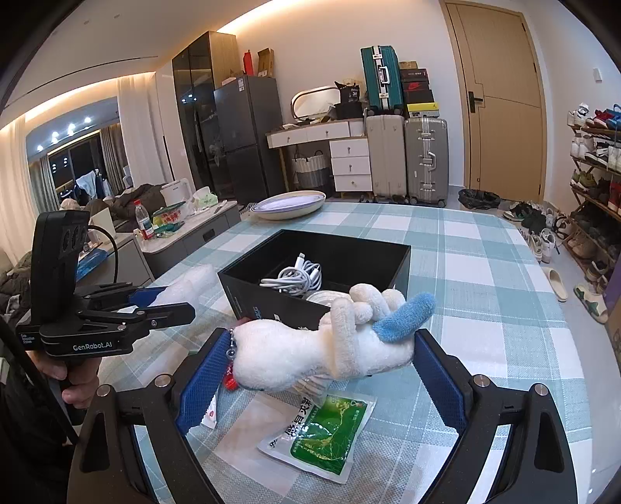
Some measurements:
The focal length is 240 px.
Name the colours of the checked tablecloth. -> The tablecloth is light blue and white.
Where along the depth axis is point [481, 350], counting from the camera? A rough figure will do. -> 194 mm
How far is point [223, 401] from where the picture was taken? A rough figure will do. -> 187 mm
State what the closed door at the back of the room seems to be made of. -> The door seems to be made of wood.
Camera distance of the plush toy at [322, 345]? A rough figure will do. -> 101 mm
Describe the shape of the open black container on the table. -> Rectangular, like a box
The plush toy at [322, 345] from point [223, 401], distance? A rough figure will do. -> 157 mm
